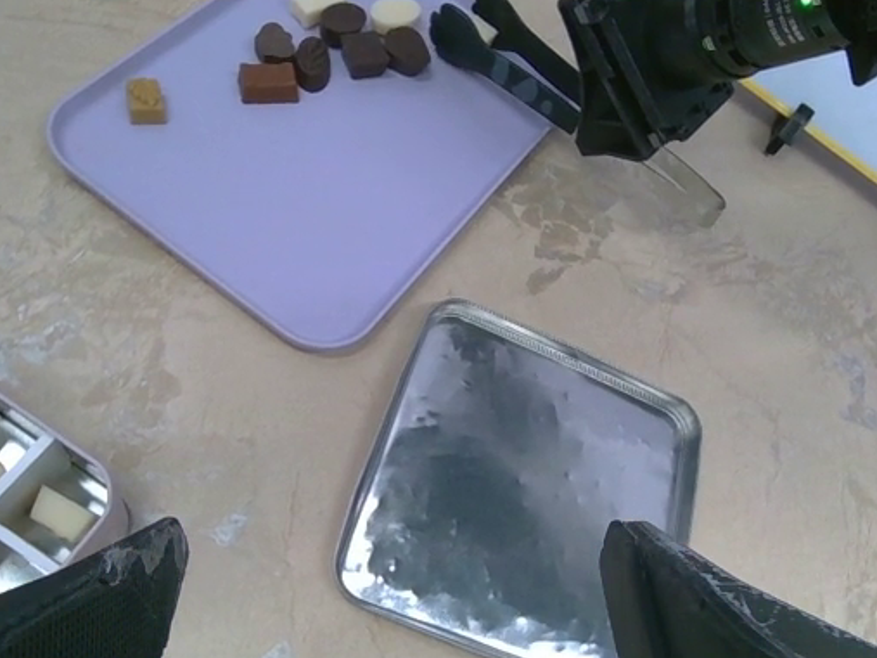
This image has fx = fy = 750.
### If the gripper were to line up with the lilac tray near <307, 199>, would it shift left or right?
Left.

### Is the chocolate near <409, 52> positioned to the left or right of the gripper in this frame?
Left.

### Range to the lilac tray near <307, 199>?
About 45.2 cm.

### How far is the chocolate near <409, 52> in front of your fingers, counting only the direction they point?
About 43.4 cm.

